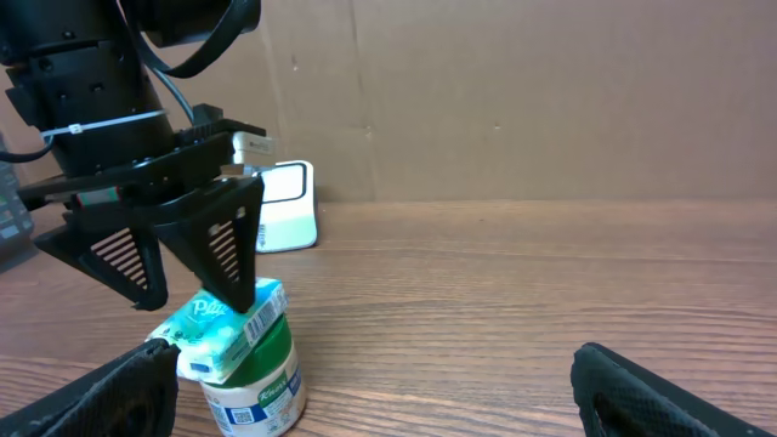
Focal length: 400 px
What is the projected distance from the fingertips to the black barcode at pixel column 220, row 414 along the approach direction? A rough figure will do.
11cm forward.
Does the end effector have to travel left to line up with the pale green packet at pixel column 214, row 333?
yes
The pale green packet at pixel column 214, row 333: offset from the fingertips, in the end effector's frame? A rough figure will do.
Go 10cm left, 8cm down and 10cm forward.
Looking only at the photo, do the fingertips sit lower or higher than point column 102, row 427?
The fingertips are higher in the photo.
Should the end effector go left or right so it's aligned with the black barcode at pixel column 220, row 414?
My answer: left.
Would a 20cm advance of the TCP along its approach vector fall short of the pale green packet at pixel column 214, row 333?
no
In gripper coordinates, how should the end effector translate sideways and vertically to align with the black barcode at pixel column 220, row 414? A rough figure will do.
Move the gripper 11cm left and 15cm down.
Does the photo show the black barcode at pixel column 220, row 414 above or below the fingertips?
In the photo, the black barcode at pixel column 220, row 414 is below the fingertips.
